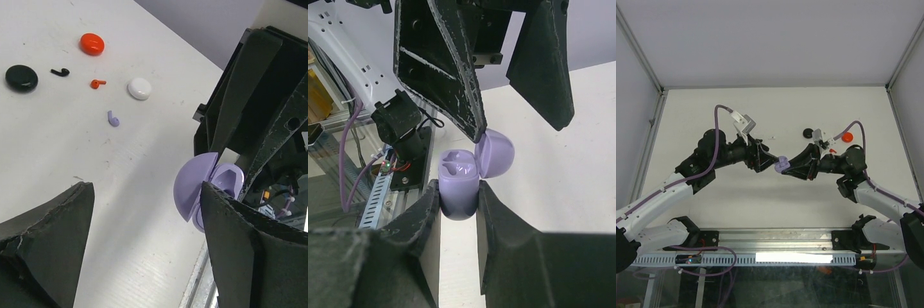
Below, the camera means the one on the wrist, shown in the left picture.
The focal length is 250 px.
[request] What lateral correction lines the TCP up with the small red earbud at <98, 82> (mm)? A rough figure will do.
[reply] Left by 93 mm
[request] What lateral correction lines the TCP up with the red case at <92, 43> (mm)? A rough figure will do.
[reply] Left by 111 mm
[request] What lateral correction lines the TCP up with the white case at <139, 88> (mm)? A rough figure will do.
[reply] Left by 16 mm
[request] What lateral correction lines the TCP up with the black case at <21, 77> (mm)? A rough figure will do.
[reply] Left by 206 mm
